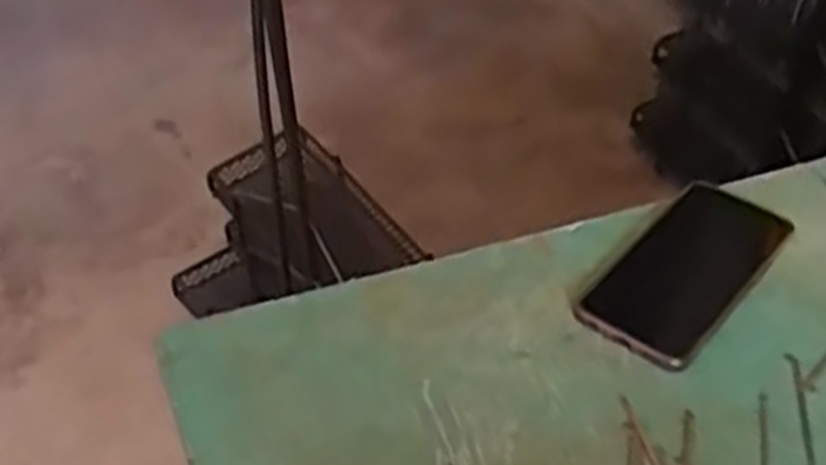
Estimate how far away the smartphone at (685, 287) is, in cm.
65.3
